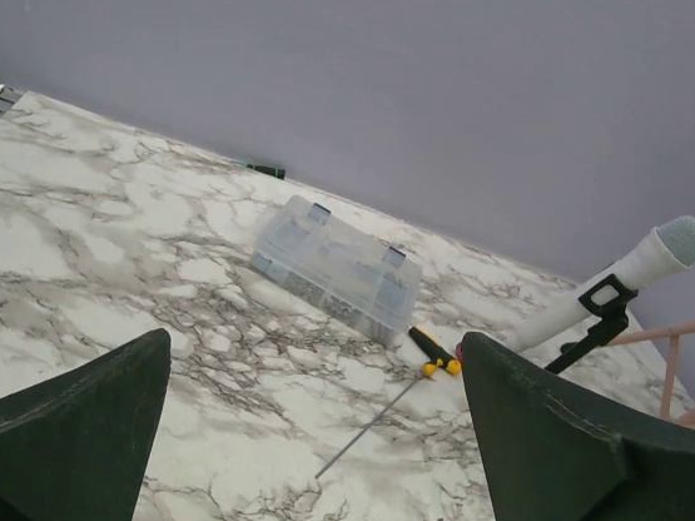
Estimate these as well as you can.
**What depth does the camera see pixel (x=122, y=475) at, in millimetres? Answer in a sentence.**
Relative to the camera, pixel (x=122, y=475) sits at a depth of 112 millimetres.

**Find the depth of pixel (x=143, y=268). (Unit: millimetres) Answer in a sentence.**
The photo places pixel (x=143, y=268) at a depth of 502 millimetres.

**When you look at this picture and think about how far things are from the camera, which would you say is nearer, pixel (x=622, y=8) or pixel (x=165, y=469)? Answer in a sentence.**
Of pixel (x=622, y=8) and pixel (x=165, y=469), nearest the camera position is pixel (x=165, y=469).

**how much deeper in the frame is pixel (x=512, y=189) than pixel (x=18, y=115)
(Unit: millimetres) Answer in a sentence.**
Relative to pixel (x=18, y=115), pixel (x=512, y=189) is further back by 250 millimetres.

